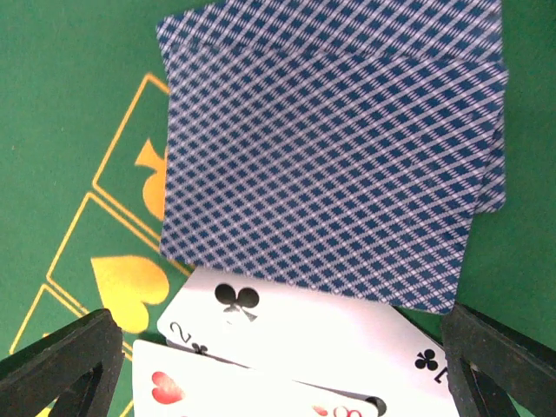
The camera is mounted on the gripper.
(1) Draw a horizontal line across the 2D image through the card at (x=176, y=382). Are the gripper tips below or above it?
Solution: above
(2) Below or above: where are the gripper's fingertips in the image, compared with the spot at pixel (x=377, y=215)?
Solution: below
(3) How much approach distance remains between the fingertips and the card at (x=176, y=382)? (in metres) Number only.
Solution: 0.007
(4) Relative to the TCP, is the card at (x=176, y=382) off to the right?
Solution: no
